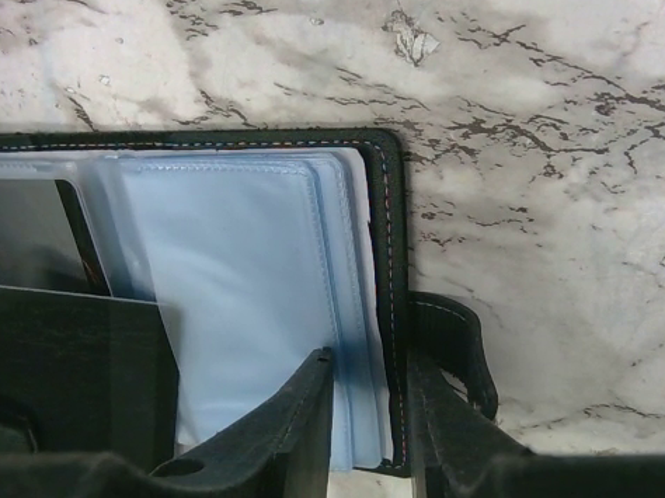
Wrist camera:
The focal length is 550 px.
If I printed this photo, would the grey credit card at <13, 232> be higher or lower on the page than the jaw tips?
higher
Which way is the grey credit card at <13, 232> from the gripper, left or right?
left
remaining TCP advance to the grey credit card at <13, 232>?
1.2 in
